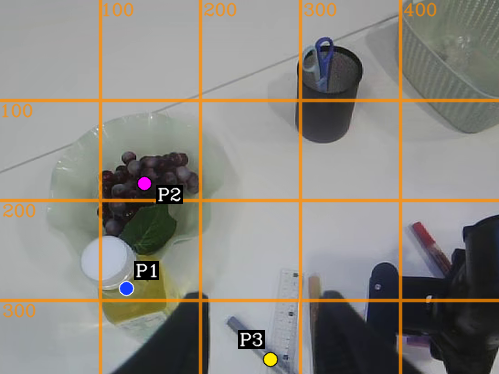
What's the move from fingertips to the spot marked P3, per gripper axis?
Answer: Right: 14 mm / down: 268 mm / forward: 305 mm
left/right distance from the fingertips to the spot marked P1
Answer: Left: 110 mm
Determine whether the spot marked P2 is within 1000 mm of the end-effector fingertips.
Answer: Yes
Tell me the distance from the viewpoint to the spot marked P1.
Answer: 375 mm
